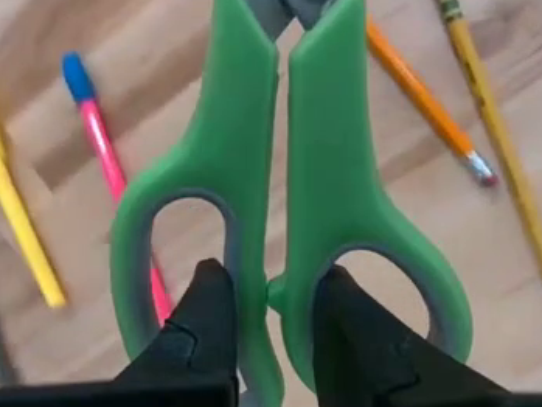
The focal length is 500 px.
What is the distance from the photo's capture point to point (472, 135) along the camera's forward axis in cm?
24.4

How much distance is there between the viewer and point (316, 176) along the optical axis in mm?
89

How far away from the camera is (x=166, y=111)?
0.825 feet

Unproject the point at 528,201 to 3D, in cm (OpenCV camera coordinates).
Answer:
(12.3, -0.1, 24.6)

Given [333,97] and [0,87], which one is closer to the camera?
[333,97]

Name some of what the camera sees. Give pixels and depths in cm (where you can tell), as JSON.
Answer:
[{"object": "yellow pen", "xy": [3, 187], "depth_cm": 25.5}, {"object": "blue cap", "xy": [78, 76], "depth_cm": 24.4}, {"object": "green-handled scissors", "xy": [278, 216]}, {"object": "eraser", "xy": [483, 173], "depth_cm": 24.4}, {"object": "orange pencil", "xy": [420, 97], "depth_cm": 24.0}]

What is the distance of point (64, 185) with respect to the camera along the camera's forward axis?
261mm

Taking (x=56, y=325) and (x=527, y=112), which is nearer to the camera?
(x=527, y=112)

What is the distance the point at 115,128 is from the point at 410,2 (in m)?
0.155

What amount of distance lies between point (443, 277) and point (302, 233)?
0.029 metres

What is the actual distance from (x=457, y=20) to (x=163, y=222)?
0.561 ft

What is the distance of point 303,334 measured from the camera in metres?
0.099

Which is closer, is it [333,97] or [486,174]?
[333,97]

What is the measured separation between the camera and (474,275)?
25.7 cm

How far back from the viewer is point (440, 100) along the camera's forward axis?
24.3cm

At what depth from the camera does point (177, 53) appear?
24.6 cm

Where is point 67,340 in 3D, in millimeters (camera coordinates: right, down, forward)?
(-115, 77, 276)

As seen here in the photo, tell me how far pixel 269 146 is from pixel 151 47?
180mm
